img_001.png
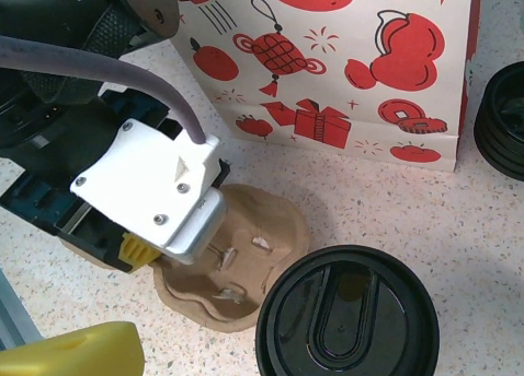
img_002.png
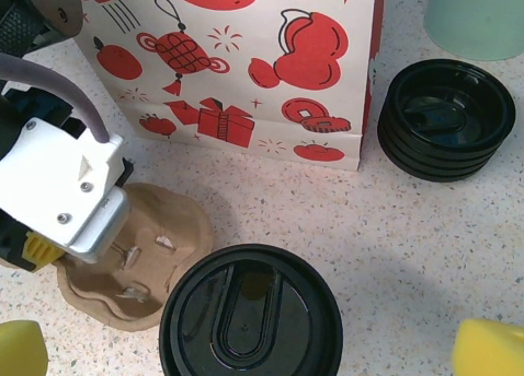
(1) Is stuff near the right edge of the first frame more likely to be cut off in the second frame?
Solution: no
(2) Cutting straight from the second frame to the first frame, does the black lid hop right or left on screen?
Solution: right
